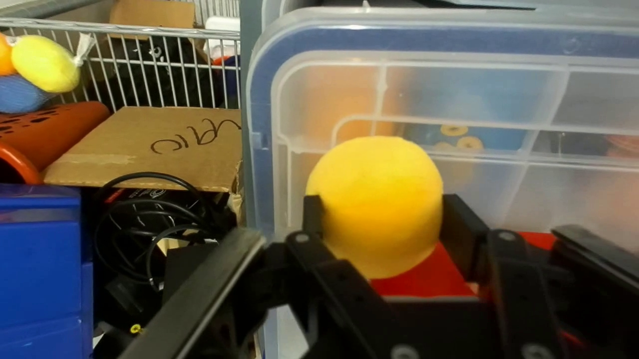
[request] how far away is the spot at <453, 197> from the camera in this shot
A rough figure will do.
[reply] 158 mm
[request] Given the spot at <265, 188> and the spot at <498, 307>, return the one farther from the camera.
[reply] the spot at <265, 188>
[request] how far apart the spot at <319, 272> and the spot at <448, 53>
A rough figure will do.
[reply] 125 mm
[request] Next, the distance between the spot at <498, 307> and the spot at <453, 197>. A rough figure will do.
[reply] 79 mm
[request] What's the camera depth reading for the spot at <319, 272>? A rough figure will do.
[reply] 98 mm
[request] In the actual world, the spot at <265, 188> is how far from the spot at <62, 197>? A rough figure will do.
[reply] 262 mm
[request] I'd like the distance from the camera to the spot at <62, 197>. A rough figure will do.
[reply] 360 mm
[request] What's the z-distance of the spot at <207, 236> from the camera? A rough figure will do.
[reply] 403 mm
